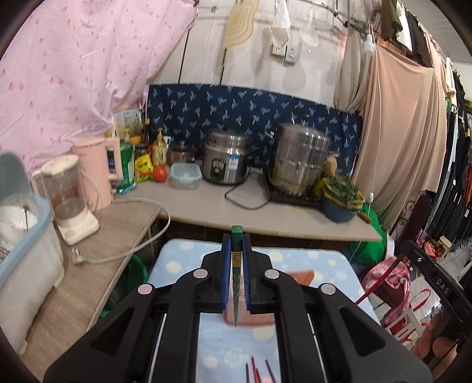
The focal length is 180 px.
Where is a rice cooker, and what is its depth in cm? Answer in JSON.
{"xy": [226, 159], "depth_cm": 85.5}
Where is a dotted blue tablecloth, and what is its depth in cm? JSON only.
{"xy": [183, 265], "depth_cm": 49.6}
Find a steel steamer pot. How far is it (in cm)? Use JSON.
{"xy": [301, 161], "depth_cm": 76.5}
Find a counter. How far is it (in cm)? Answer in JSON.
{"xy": [206, 206], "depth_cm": 73.7}
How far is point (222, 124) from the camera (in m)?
1.069
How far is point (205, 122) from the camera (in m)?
1.070
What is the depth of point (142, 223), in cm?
52.4
